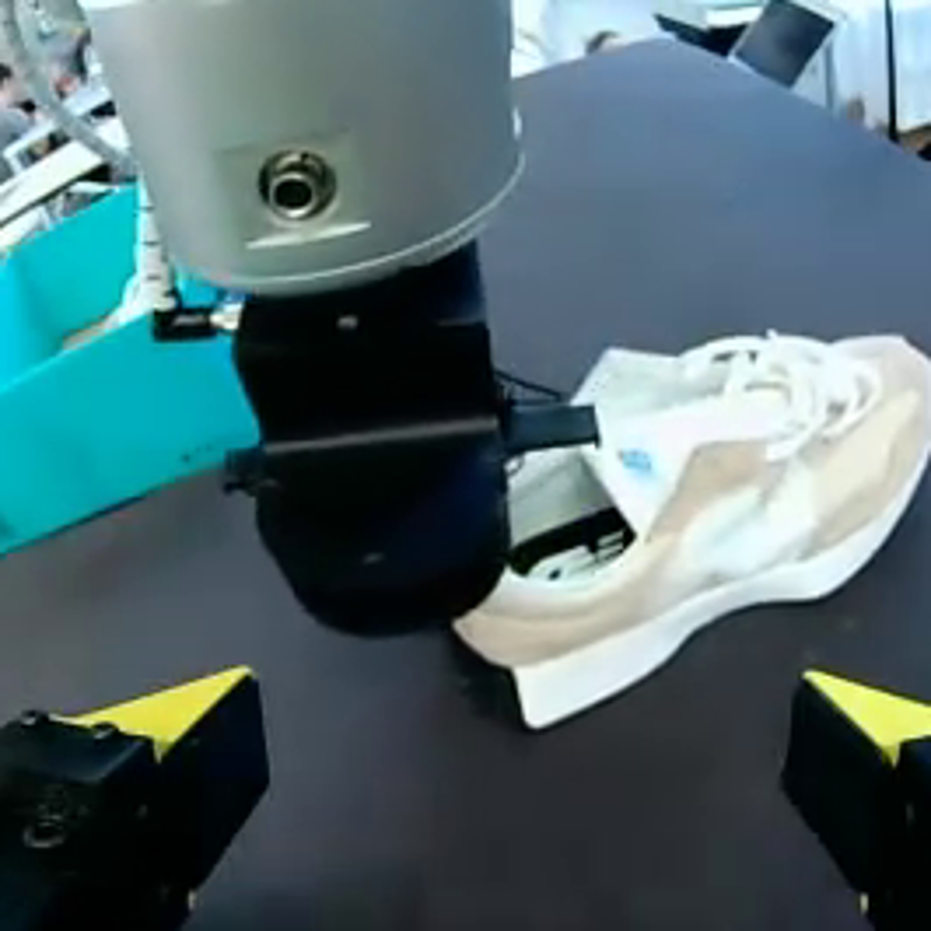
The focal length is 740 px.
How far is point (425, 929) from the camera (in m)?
0.263
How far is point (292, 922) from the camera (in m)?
0.271
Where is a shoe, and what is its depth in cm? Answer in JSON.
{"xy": [754, 470], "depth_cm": 28.8}
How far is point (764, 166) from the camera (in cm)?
67.5
